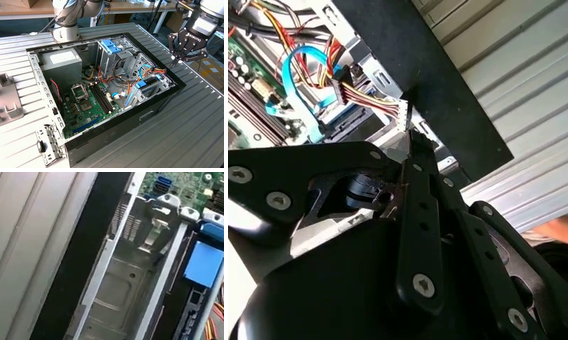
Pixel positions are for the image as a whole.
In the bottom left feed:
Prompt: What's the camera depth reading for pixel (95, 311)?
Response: 36.8 cm.

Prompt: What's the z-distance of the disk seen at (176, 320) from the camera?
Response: 22.1 cm.

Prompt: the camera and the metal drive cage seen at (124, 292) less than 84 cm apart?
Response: Yes.

